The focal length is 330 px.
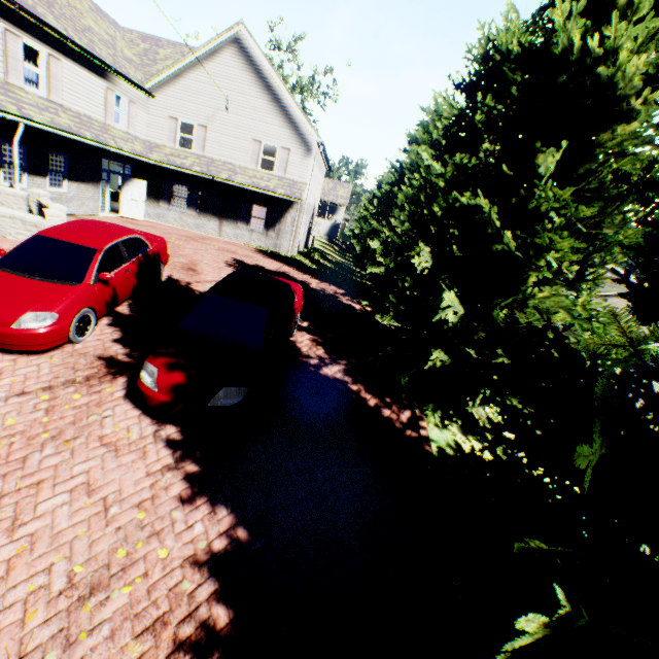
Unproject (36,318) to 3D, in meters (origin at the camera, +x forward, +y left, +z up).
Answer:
(5.71, 5.08, 0.19)

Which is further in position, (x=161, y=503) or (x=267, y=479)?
(x=267, y=479)

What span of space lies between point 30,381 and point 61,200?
1379 centimetres

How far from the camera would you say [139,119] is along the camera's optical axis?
18.8 meters

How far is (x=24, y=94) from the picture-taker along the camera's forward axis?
12.1m

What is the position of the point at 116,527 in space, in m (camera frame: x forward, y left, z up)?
(3.90, 2.52, -2.35)

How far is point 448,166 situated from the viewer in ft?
38.0

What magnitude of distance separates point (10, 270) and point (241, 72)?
18141mm

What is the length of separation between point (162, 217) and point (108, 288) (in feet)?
54.3

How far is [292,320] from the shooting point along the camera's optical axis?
25.5 feet

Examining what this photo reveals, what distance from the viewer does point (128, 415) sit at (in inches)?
210

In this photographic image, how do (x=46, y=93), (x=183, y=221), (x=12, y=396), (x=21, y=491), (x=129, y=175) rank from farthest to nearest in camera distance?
(x=183, y=221) > (x=129, y=175) > (x=46, y=93) > (x=12, y=396) > (x=21, y=491)

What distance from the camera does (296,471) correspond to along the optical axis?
5.17 m

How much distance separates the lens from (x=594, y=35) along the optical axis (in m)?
4.71

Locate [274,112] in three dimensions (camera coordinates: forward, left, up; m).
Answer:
(19.00, 3.18, 12.50)

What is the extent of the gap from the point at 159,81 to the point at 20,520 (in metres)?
22.6

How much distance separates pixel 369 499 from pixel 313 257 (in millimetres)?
20450

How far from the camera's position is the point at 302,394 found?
6820 millimetres

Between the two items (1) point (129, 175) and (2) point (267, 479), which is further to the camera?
(1) point (129, 175)

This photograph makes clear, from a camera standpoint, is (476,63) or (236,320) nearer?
(236,320)

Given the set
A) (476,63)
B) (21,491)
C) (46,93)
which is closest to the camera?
(21,491)

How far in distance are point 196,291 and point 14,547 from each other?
706 centimetres

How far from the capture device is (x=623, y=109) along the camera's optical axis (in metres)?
5.44
